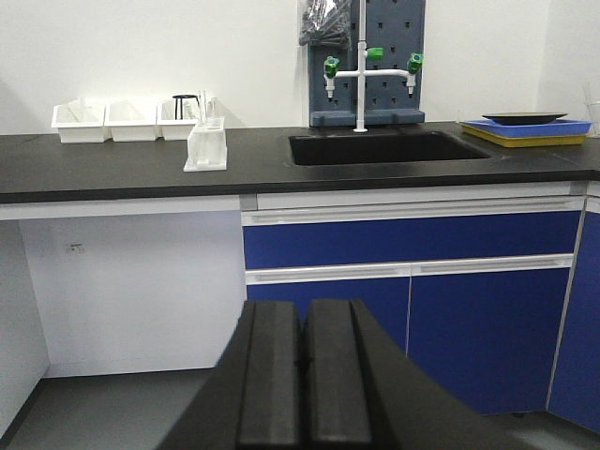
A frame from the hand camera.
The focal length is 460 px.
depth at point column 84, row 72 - 1.6 m
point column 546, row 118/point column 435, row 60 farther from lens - point column 435, row 60
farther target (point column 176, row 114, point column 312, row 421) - point column 176, row 114
